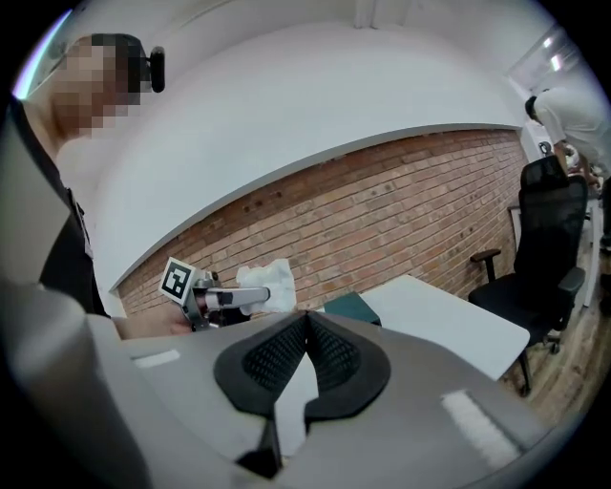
[request] How much farther than point (394, 318) is point (261, 207) from the camera (m)? Number only.
[reply] 0.313
[request] Measured from the camera, is point (427, 302) farther than point (350, 289)? True or false?
[reply] false
[request] Which is at less depth: point (200, 224) or point (370, 305)?
[reply] point (370, 305)
[request] Find the depth of point (383, 180). [m] Number only.
[reply] 0.664
[request] How far is point (261, 207) away from point (200, 224) (m)? Number only.
[reply] 0.427
[request] Q: distance between point (383, 180) and point (350, 289) (m)? Number only.
[reply] 0.589
[request] What is the Euclidean distance between point (394, 318) and point (427, 302) (m)? Number only.
[reply] 0.131
